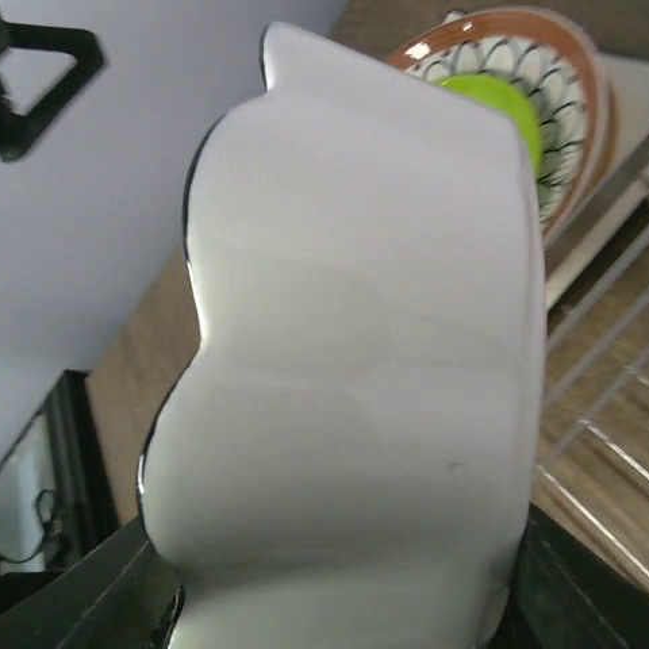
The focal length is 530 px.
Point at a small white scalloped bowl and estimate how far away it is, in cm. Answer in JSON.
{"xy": [361, 380], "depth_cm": 6.8}
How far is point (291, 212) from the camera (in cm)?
6.9
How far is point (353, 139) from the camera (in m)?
0.07
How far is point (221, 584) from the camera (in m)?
0.06
